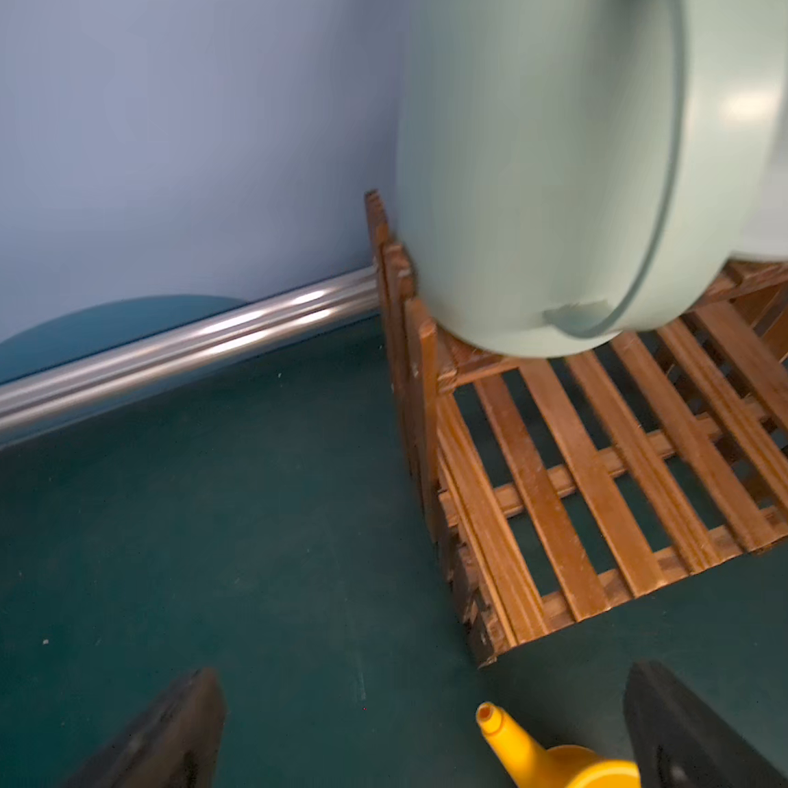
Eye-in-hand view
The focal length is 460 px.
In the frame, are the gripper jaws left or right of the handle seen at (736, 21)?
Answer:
Left.
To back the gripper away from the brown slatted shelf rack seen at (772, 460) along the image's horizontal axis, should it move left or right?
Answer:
Left.
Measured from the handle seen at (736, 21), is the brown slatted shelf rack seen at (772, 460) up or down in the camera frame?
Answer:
Down.
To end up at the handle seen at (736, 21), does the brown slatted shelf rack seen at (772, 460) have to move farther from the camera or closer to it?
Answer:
Closer.
